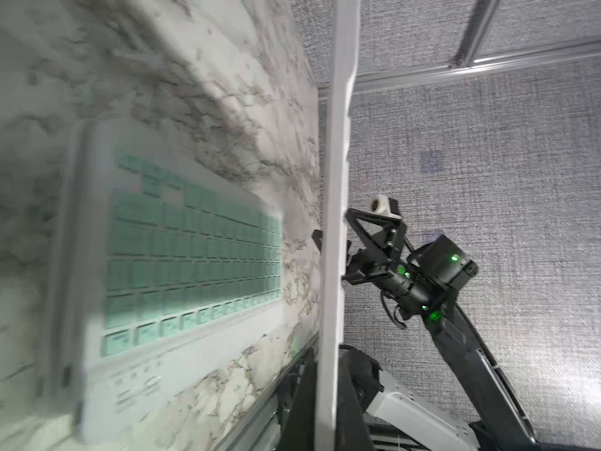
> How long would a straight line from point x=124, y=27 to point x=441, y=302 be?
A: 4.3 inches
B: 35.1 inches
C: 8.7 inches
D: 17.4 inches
D
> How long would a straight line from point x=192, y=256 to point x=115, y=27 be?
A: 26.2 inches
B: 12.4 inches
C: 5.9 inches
C
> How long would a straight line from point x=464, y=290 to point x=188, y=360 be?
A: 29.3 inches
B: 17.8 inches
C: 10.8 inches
A
